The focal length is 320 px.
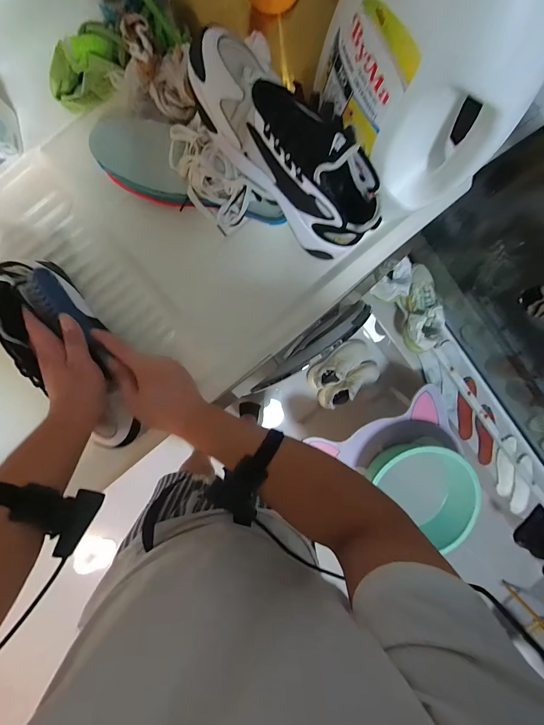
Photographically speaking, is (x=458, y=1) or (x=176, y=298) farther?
(x=176, y=298)

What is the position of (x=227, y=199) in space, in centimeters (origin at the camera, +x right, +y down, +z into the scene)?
(-6.2, -22.4, 43.8)

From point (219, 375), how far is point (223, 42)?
0.41 metres

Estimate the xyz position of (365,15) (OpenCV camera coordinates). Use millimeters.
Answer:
(85, -314, 288)

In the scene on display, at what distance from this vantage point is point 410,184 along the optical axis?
395 mm

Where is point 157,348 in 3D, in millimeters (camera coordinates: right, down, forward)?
(-183, -22, 509)

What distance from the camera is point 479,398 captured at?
1.39 m

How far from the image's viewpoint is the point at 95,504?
1.238 ft

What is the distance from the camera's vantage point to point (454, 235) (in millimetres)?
1101

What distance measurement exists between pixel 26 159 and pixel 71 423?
0.41 meters

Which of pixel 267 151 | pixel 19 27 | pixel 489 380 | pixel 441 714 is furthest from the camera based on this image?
pixel 489 380

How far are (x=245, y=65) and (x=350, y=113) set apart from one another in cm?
12.7

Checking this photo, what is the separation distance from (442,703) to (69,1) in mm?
819

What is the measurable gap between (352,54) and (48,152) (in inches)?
17.42

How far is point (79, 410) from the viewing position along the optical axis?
1.281 feet

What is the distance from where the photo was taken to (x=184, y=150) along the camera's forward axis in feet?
1.44

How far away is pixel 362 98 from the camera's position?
338 mm

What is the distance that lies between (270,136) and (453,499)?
4.142ft

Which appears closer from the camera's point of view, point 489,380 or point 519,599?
point 489,380

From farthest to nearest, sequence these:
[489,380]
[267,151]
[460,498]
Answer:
[489,380] → [460,498] → [267,151]

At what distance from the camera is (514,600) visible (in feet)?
5.76

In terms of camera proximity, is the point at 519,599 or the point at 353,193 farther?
the point at 519,599

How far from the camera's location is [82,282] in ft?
1.62
